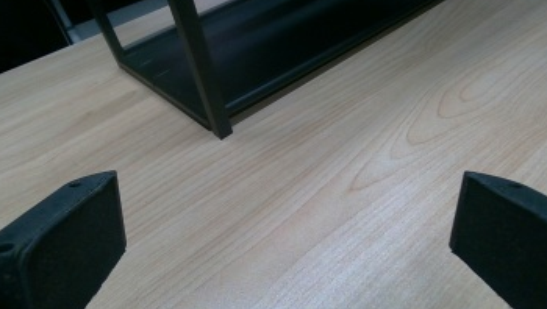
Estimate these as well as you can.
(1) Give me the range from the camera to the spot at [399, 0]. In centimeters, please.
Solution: 29
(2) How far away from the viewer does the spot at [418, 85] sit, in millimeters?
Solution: 204
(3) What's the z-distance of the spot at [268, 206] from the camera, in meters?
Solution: 0.15
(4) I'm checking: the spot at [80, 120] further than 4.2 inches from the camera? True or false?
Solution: True
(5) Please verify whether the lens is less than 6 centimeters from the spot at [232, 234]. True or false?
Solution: False
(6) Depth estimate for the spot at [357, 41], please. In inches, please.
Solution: 10
